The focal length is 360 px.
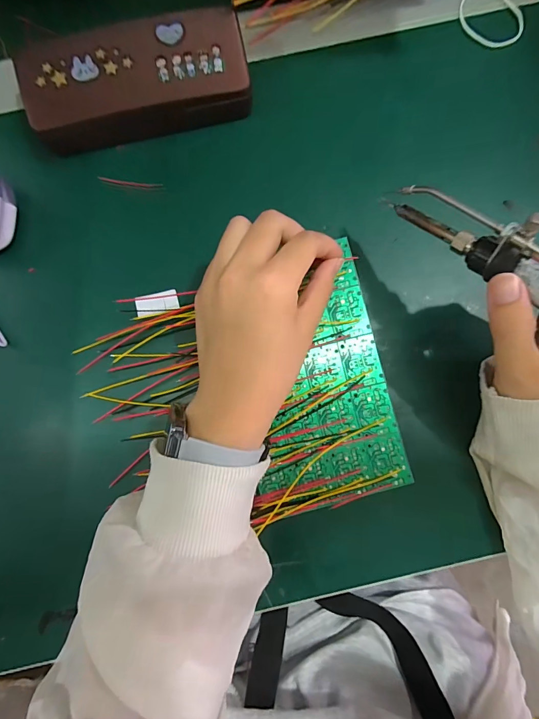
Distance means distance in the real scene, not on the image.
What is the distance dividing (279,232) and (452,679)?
0.359m

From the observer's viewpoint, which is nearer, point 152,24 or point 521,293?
point 521,293

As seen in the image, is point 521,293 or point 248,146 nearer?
point 521,293

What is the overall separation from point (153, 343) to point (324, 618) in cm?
27.9

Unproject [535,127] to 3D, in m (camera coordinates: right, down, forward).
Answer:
(0.203, -0.177, 0.276)

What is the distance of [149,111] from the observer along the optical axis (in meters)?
0.253

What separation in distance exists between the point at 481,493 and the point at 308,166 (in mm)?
280

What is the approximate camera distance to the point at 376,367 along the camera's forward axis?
25.1 centimetres

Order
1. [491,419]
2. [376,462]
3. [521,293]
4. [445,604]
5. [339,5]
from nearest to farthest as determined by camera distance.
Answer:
[521,293] < [491,419] < [376,462] < [339,5] < [445,604]

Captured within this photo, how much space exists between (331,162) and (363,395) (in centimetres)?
19.1

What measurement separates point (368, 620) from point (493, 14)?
0.505 meters

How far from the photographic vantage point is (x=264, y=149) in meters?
0.289

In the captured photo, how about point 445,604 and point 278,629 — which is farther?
point 445,604

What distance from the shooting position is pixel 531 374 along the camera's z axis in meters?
0.189

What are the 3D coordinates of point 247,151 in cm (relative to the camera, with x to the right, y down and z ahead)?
(-1.8, -16.5, 28.9)

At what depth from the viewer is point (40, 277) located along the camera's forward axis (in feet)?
0.881

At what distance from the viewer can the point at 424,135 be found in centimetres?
28.7

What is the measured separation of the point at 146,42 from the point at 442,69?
22.2 centimetres

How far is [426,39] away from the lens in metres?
0.284

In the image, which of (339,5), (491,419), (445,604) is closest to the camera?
(491,419)

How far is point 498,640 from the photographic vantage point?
0.330 m

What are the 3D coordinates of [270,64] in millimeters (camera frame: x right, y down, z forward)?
(1, -226, 279)

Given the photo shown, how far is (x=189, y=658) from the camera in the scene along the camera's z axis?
19.4 cm
